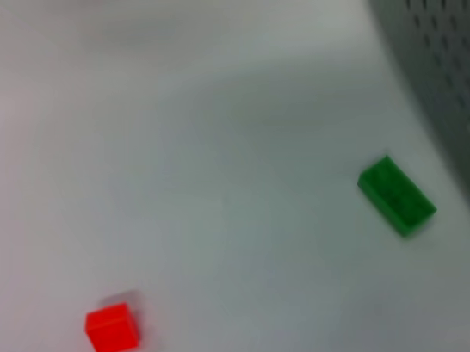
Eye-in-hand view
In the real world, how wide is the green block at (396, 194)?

about 2 cm

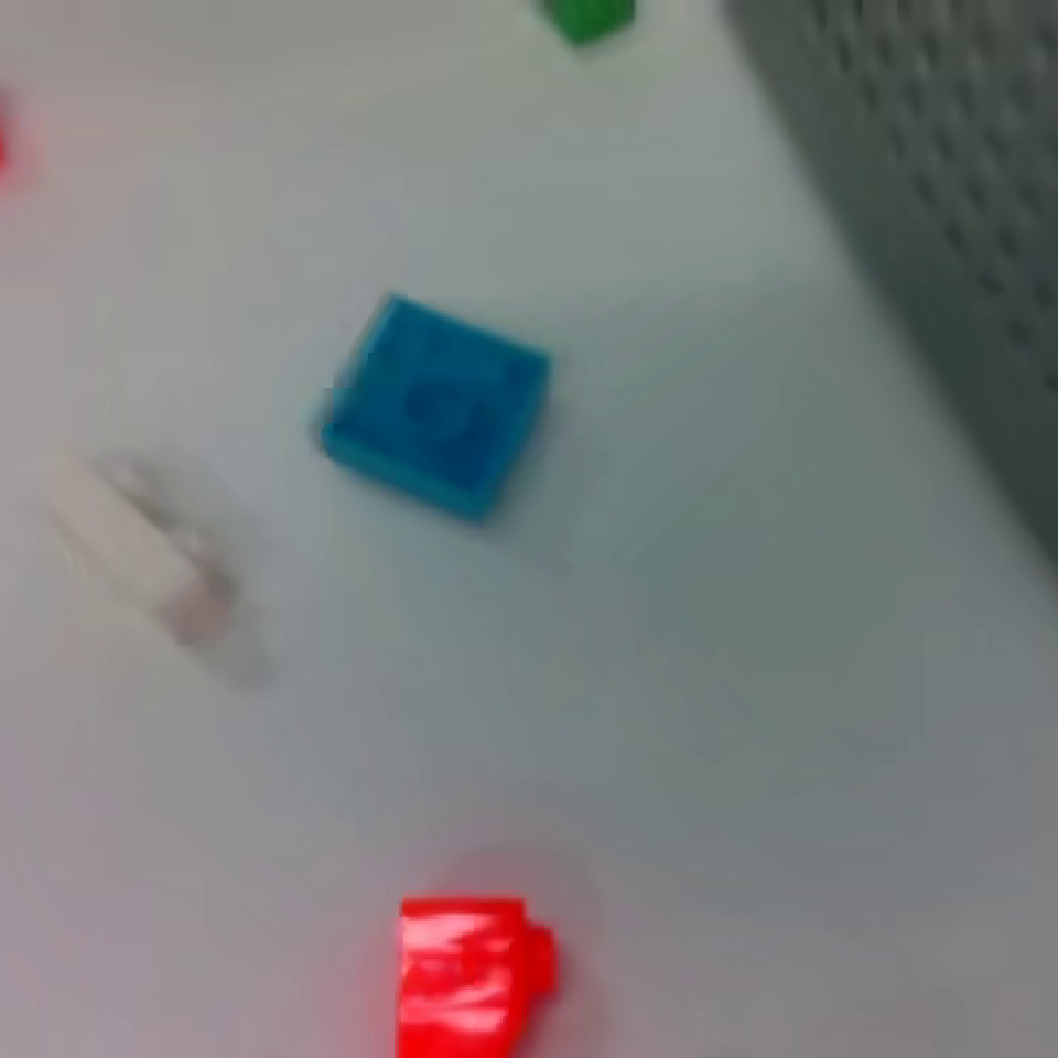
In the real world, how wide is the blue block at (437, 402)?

about 3 cm

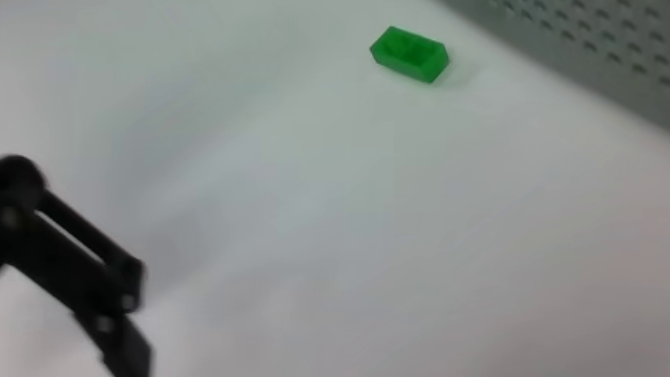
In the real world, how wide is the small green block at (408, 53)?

about 2 cm

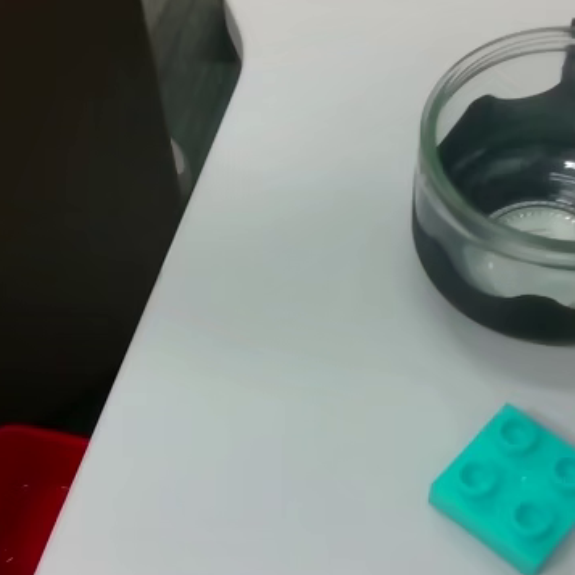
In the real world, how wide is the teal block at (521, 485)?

about 3 cm

